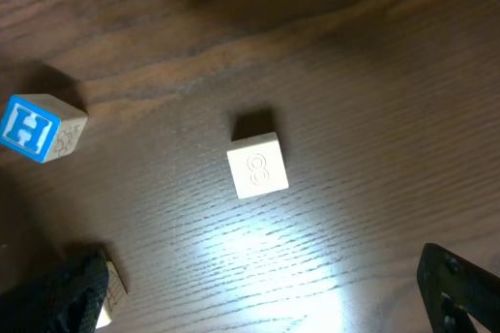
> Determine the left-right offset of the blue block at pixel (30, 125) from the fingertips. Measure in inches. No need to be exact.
left by 5
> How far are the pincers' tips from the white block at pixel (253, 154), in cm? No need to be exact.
9
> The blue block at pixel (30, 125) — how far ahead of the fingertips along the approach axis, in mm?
95
